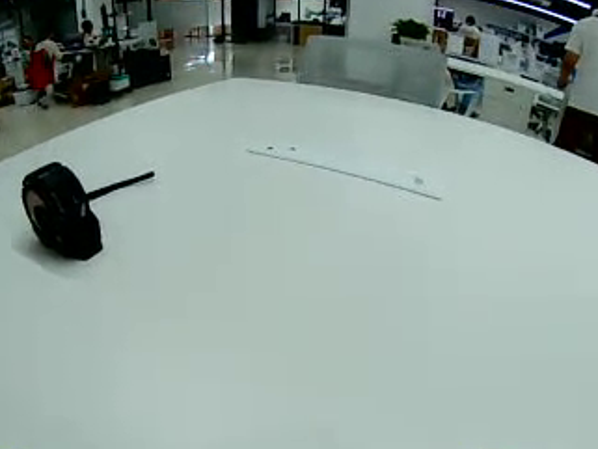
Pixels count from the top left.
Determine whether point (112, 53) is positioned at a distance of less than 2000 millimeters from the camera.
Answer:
no
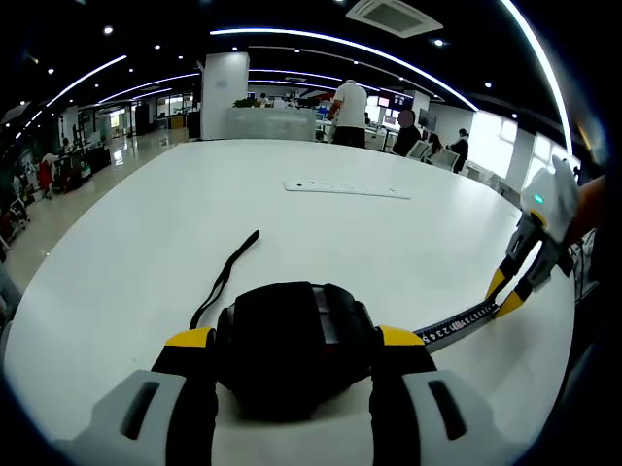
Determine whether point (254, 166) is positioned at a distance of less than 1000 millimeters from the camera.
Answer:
yes
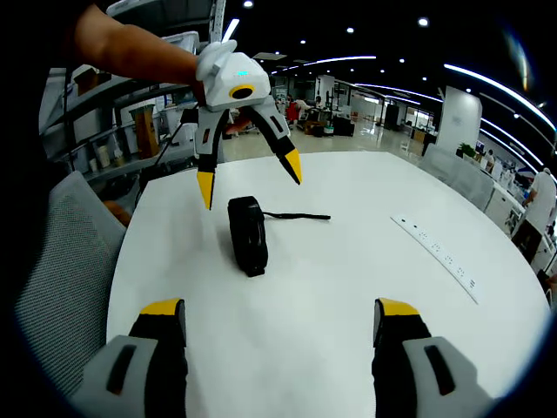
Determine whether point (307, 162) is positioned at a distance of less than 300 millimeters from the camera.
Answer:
no
